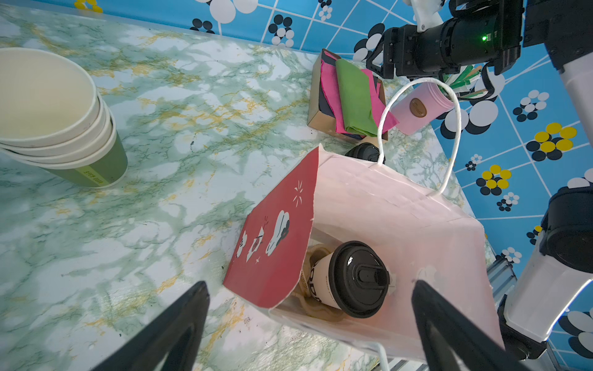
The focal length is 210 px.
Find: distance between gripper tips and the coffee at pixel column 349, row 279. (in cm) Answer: Around 19 centimeters, I'd say.
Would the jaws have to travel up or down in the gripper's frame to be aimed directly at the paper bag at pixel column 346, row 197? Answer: Shift down.
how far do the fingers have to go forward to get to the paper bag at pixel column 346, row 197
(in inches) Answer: Roughly 6 inches ahead of the tips.
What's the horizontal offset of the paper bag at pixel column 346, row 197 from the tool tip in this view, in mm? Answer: 49 millimeters right, roughly.
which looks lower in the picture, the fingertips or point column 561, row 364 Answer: In the picture, point column 561, row 364 appears lower than the fingertips.
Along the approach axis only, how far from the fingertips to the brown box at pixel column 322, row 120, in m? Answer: 0.42 meters more.
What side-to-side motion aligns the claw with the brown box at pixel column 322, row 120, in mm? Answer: That's 37 millimeters right.
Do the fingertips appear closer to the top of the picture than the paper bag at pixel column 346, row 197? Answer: No.
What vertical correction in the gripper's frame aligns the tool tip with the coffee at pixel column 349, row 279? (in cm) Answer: Move the gripper 14 centimeters down.
